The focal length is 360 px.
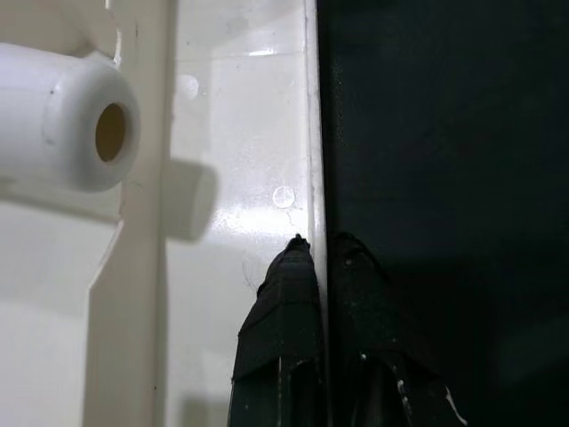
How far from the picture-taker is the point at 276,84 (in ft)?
0.44

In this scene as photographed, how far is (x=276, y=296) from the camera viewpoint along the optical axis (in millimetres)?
74

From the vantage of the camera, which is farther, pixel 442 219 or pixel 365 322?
pixel 442 219

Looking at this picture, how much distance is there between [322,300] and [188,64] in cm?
10.7

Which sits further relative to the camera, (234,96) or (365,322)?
(234,96)

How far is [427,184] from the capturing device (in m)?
0.12

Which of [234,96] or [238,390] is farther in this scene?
[234,96]

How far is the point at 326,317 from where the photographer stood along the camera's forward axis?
0.267 feet

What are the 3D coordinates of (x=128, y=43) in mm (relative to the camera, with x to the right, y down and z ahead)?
(-53, -57, 122)

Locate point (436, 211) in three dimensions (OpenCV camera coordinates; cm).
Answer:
(4.9, 0.0, 11.5)

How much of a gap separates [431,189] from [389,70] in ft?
0.14

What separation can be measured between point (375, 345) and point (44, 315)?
128 millimetres

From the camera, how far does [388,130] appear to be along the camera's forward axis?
0.399ft

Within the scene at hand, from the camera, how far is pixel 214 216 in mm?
125

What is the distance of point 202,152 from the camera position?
13.1 centimetres

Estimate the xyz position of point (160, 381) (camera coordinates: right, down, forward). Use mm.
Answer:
(-41, 56, 118)

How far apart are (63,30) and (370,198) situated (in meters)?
0.13

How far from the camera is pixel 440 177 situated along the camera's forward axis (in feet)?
0.39

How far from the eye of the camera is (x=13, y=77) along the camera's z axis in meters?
0.07
